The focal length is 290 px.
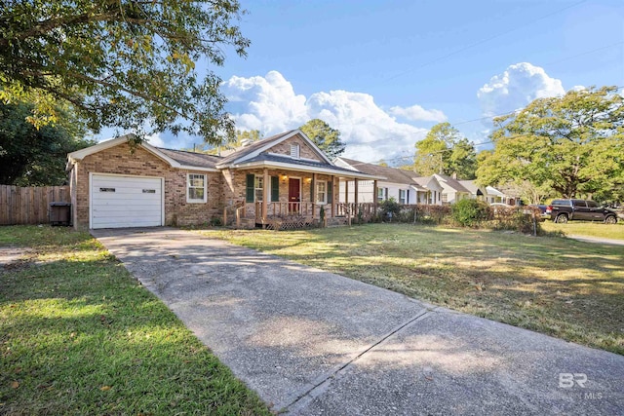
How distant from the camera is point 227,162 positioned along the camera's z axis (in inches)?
563

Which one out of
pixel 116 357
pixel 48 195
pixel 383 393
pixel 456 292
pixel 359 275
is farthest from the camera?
pixel 48 195

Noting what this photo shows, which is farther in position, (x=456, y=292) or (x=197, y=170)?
(x=197, y=170)

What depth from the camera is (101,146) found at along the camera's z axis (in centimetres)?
1114

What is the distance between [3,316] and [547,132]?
30.3 metres

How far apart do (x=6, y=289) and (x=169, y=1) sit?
5.30 metres

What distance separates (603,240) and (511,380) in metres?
14.8

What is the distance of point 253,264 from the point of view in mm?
6184

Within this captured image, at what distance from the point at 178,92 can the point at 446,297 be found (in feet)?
24.9

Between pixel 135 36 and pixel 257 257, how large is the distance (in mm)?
4860

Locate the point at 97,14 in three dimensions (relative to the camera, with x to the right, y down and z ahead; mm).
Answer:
(-3660, -3318, 5008)

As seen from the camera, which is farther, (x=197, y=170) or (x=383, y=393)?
(x=197, y=170)

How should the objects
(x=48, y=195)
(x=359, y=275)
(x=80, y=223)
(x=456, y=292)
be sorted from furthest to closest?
(x=48, y=195) > (x=80, y=223) > (x=359, y=275) > (x=456, y=292)

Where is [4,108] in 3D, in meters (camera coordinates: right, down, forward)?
(-14.61, -4.72, 13.91)

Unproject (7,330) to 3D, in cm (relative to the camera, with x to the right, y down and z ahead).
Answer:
(-319, 129, 307)

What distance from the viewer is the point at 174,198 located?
13.3 metres

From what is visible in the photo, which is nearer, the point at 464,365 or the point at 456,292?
the point at 464,365

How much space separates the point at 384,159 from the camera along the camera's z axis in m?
51.3

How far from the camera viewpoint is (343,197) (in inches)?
995

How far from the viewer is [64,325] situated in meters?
3.19

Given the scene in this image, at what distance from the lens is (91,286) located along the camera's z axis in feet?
14.8

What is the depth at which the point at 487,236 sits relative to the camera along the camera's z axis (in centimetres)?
1214

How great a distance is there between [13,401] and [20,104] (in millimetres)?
17902
